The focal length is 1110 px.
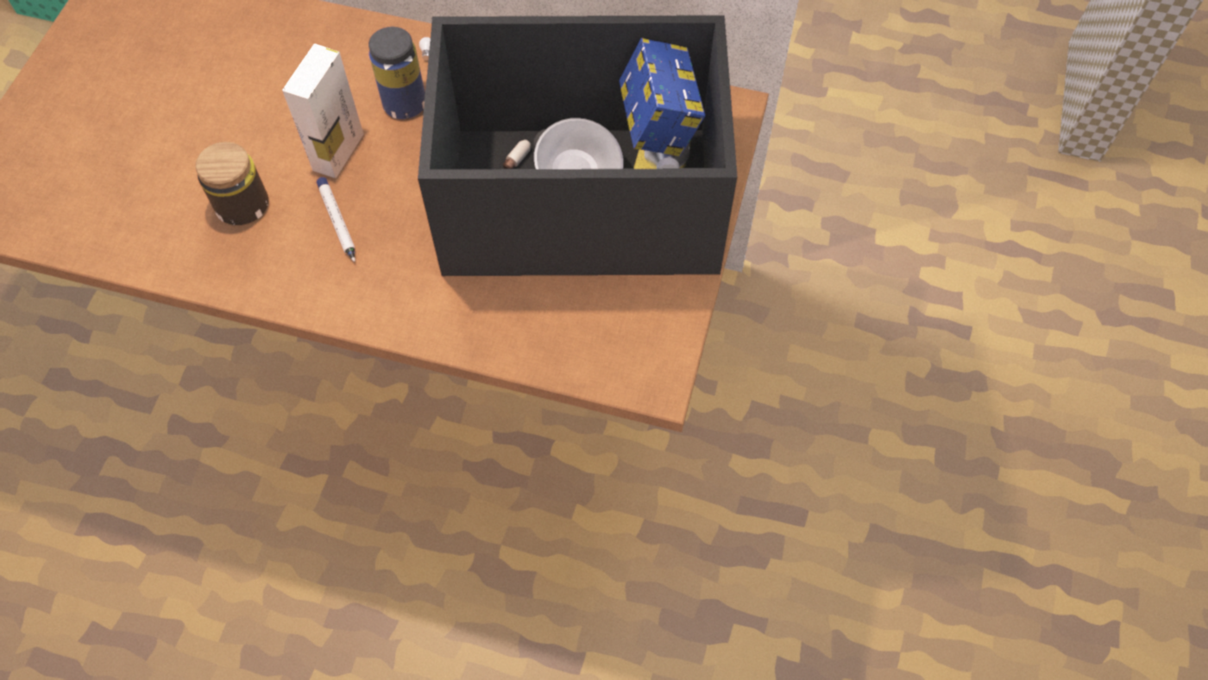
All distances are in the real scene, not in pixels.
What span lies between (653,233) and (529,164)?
27.1 centimetres

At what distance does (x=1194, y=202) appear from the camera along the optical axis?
94.43 inches

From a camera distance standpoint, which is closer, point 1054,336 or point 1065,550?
point 1065,550

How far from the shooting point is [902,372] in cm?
220.3

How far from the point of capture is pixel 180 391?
2182 millimetres

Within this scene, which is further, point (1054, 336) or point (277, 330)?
point (1054, 336)

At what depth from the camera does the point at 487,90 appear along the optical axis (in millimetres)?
1546

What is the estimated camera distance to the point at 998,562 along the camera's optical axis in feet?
6.623

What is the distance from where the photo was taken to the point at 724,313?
2266 millimetres

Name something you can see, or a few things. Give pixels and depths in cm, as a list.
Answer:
- plug (517, 154): 158.2 cm
- jar (397, 72): 154.6 cm

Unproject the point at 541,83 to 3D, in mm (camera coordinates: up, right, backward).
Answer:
(355, -87, -1534)

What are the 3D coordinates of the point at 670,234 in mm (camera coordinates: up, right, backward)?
(136, 86, -1423)

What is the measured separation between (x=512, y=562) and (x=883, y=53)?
4.832 ft

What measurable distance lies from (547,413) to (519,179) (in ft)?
2.971

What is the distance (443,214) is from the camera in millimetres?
1381

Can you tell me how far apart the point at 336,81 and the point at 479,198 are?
308 mm

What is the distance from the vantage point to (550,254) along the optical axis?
1.463 metres

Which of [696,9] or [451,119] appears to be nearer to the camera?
[451,119]
